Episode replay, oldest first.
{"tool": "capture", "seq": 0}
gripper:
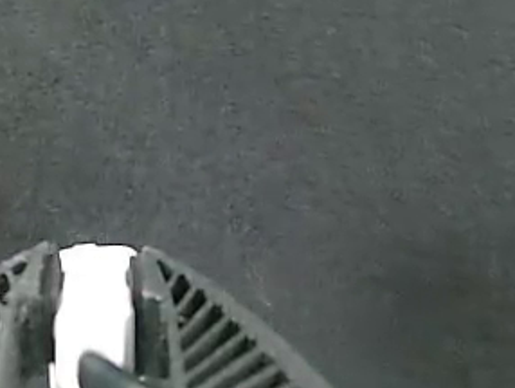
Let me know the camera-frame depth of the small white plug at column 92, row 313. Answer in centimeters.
12
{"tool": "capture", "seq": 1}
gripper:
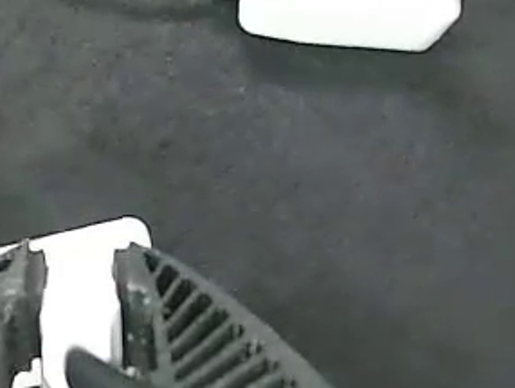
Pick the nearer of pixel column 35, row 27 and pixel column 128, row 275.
pixel column 128, row 275
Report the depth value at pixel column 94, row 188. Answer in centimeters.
19
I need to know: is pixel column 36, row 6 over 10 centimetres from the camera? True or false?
true
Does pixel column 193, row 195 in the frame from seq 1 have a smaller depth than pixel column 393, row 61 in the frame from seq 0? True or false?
true
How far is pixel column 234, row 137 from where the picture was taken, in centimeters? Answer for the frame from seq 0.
25
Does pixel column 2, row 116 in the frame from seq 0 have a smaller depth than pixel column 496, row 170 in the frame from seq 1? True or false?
false
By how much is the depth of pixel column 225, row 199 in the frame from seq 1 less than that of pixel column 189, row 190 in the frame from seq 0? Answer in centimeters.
5
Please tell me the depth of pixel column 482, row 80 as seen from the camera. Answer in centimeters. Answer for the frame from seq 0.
26
